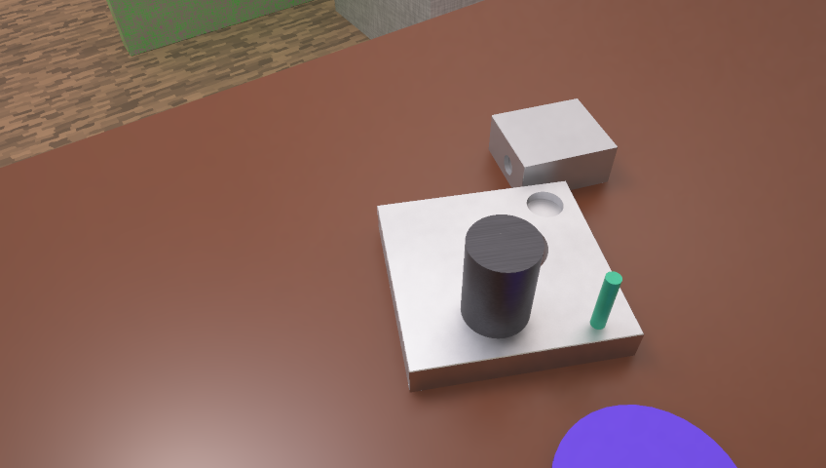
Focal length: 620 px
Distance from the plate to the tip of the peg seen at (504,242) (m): 0.06
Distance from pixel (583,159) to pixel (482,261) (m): 0.18
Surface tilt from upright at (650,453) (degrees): 90
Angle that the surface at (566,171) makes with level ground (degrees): 90
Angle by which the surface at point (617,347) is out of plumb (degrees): 0
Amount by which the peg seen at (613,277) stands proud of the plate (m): 0.04
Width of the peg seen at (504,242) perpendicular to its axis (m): 0.04
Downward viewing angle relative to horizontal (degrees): 47
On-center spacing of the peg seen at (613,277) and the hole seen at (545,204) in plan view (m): 0.10
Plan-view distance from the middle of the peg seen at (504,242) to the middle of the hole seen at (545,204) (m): 0.10
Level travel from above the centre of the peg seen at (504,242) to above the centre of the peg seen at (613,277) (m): 0.06
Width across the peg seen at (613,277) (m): 0.01
